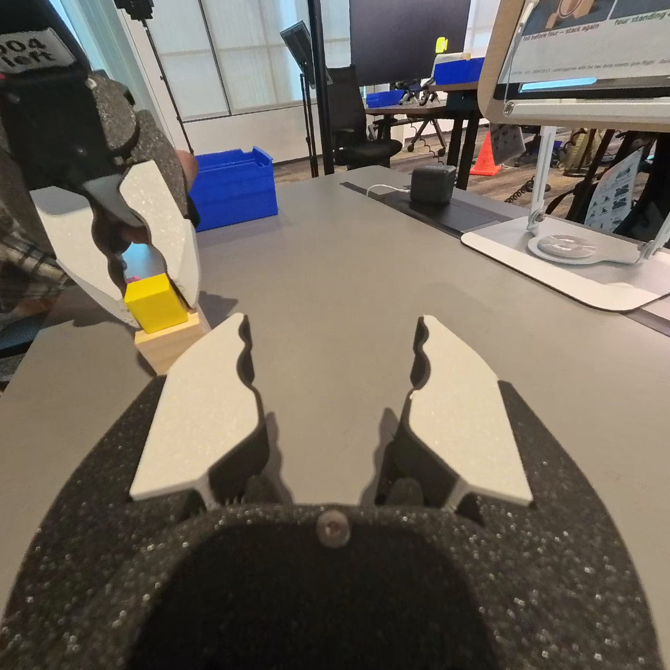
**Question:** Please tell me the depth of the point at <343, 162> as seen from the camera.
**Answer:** Approximately 244.4 cm.

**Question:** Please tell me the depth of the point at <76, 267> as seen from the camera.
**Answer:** Approximately 16.5 cm.

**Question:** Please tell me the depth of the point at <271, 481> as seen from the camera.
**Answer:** Approximately 18.8 cm.

